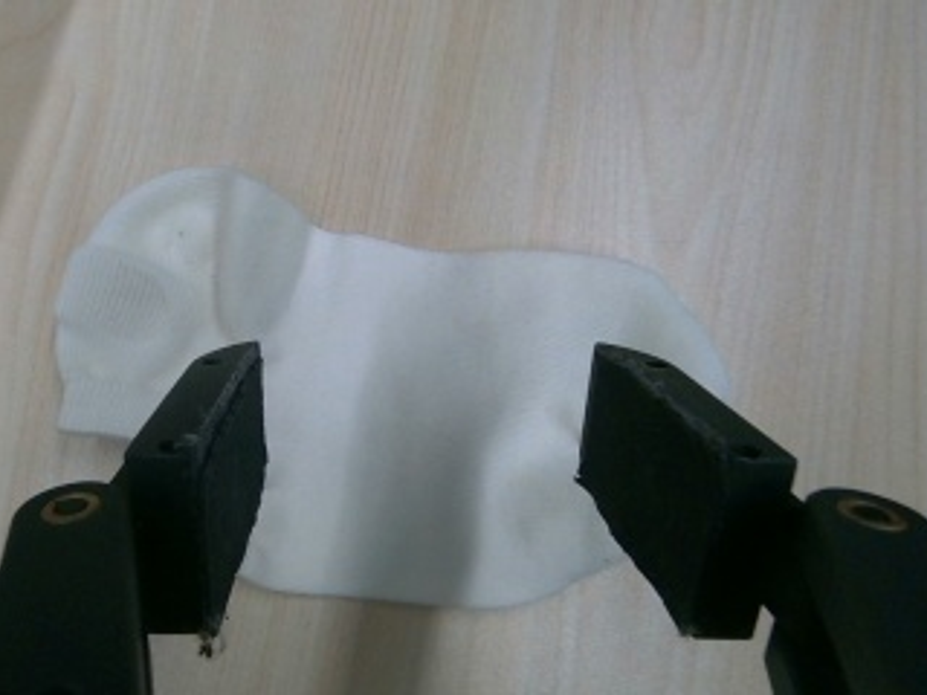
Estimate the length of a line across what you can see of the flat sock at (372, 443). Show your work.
True size: about 8.5 cm
Opposite edges: (336, 595), (418, 251)
Size in pixels = sqrt((418 - 336)^2 + (595 - 251)^2) = 354 px
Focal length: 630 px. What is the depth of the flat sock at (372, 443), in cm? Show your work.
Distance = focal length * true size / size in pixels = 630 * 8.5 / 354 = 15.1 cm
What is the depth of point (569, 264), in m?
0.154
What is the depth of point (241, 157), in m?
0.163
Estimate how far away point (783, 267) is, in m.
0.158
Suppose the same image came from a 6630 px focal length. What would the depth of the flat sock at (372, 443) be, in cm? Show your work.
Distance = focal length * true size / size in pixels = 6630 * 8.5 / 354 = 159.2 cm
